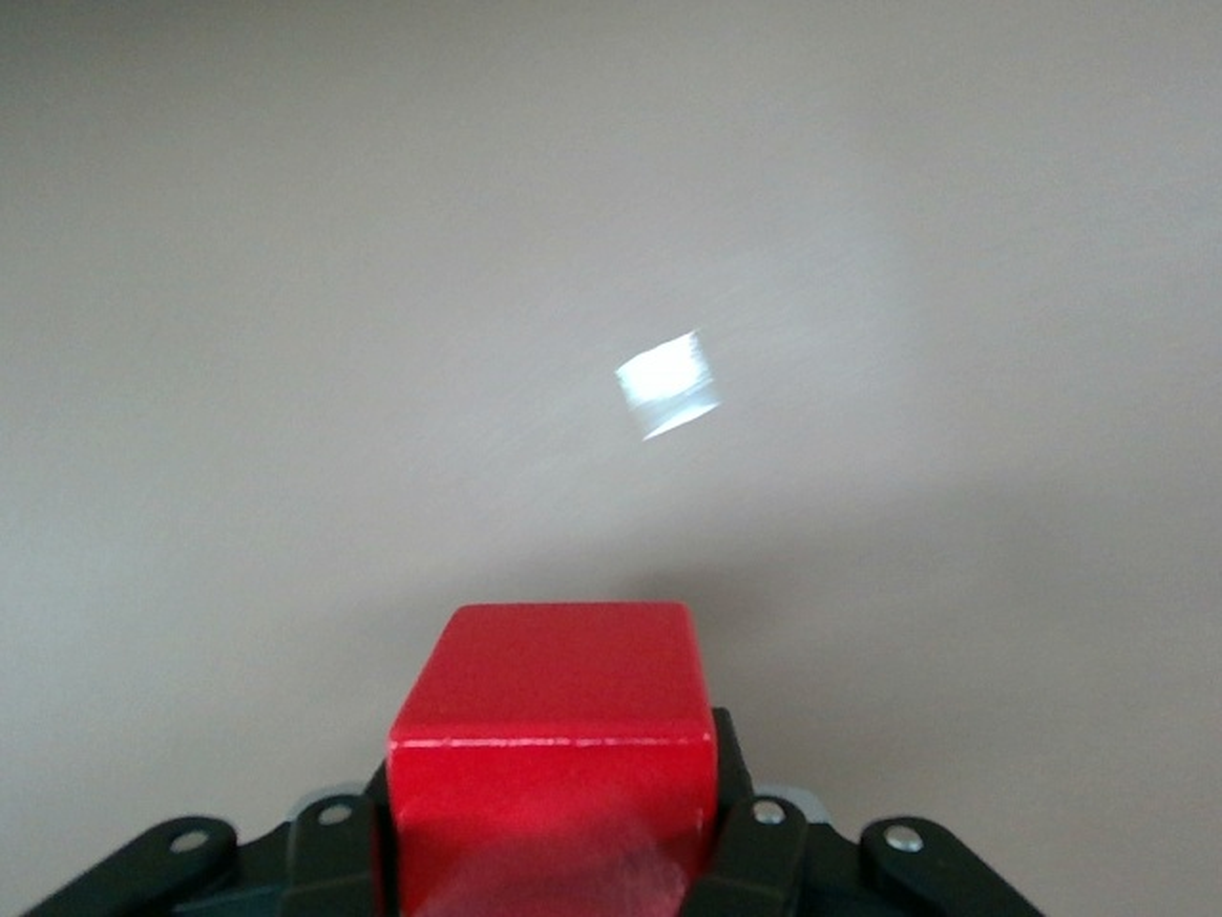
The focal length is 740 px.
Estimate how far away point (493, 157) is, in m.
0.285
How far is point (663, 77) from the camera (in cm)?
28.2
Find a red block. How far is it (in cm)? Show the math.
Location: (554, 755)
Edge pixels: (388, 760), (715, 760)
Size in pixels = 715 - 388 = 327 px
Physical size ~ 4.9 cm
Distance from the camera = focal length * physical size / size in pixels = 740 * 4.9 / 327 = 11.1 cm
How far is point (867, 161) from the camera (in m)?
0.279
